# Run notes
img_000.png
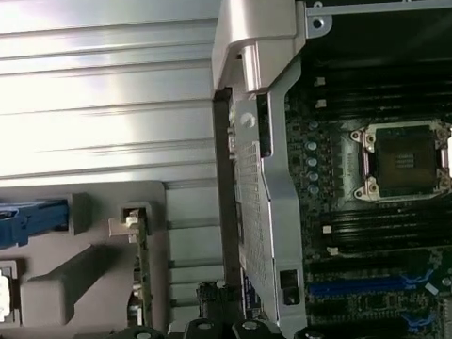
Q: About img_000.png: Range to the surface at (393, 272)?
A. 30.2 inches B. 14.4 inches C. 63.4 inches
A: B
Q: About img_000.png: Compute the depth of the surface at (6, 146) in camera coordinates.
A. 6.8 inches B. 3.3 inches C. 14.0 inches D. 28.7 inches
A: C
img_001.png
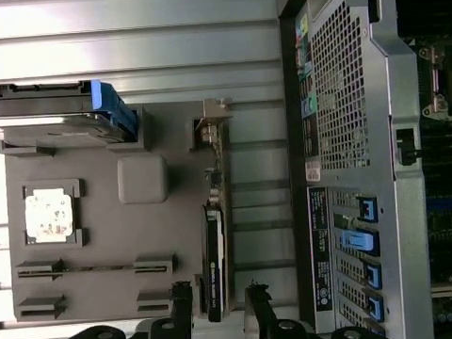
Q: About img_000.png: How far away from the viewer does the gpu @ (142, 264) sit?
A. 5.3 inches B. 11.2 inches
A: B
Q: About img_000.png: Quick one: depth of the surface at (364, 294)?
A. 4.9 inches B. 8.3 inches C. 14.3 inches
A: C
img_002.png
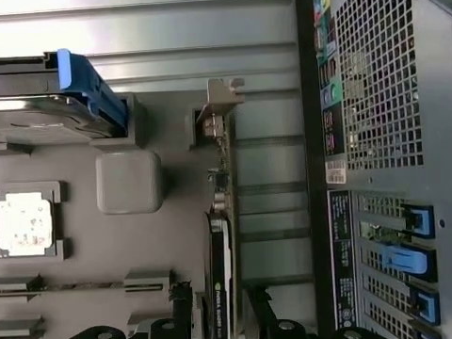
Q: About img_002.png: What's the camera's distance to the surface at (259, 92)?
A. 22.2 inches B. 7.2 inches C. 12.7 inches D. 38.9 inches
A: C
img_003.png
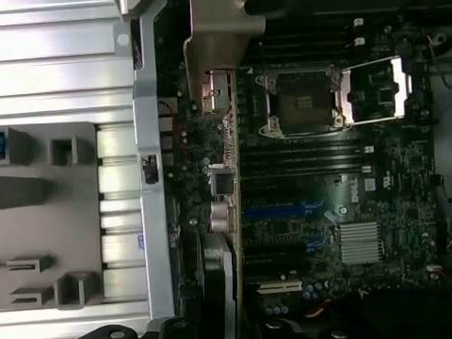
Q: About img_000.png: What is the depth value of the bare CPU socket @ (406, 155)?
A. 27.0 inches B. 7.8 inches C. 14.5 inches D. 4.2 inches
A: C
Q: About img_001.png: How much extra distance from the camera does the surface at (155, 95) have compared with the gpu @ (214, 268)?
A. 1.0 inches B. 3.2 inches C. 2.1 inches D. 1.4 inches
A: B
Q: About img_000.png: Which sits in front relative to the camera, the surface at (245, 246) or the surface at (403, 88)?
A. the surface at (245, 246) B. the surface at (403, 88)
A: A
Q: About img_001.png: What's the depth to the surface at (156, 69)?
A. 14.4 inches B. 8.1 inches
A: A
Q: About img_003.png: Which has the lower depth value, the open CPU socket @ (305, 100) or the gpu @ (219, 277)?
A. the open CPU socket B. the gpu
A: B
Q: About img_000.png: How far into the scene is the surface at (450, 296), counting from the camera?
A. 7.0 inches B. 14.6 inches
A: B
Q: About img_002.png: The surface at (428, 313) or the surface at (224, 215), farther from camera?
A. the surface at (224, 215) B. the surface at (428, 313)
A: A
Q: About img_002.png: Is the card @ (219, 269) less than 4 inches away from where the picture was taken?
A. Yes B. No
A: B
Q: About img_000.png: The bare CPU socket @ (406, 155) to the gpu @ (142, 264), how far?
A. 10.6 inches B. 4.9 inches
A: A
